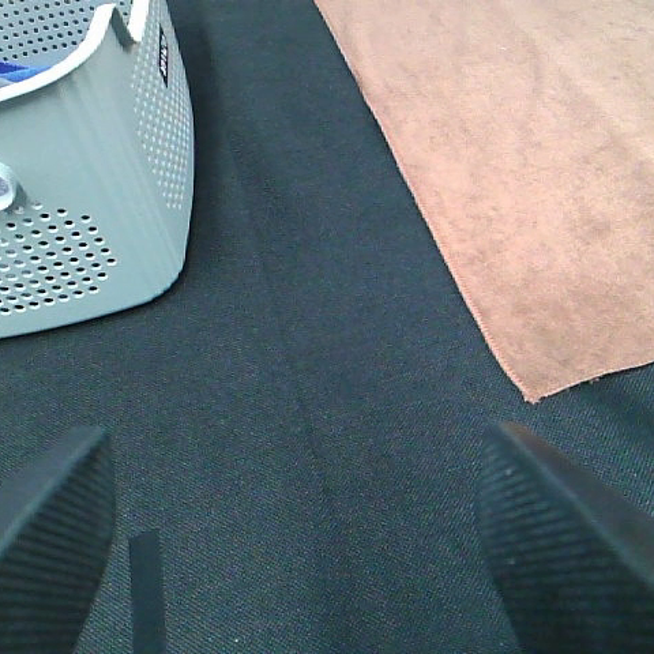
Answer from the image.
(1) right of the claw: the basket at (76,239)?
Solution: No
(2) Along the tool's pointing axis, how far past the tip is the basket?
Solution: Roughly 281 millimeters
